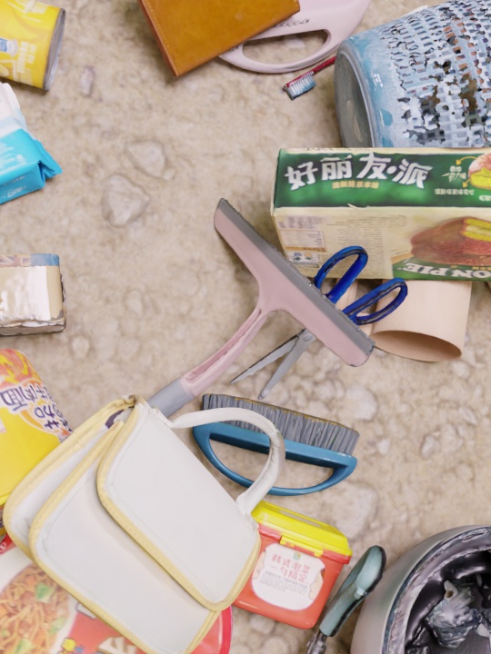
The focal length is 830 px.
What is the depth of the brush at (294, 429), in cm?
69.6
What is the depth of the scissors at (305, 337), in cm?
68.6
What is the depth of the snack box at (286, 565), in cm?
66.9
